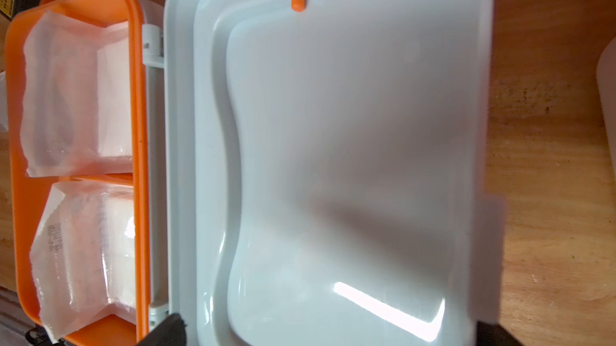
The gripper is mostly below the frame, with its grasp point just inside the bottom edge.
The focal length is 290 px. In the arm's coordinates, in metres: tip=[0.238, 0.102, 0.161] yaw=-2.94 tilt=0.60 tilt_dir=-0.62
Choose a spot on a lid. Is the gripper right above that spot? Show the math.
Lid: pixel (335, 268)
Going straight down, the gripper lands at: (359, 291)
Offset right in the image: about -0.011 m
Offset up in the image: about 0.007 m
Image right, in the arm's axes = (cos(yaw), sin(yaw)) = (cos(-2.94), sin(-2.94)) = (-0.980, -0.200)
Image up, in the arm's axes = (-sin(yaw), cos(yaw)) = (0.200, -0.980)
Move = offset right * image right + offset up * image up = -0.011 * (-0.980, -0.200) + 0.007 * (0.200, -0.980) = (0.012, -0.005) m
Goal = tip + move = (0.238, 0.102) + (0.012, -0.005) = (0.250, 0.097) m
Distance to move = sqrt(0.012^2 + (-0.005)^2) = 0.013 m
Lined up (within 0.02 m)? 0.013 < 0.02, so yes
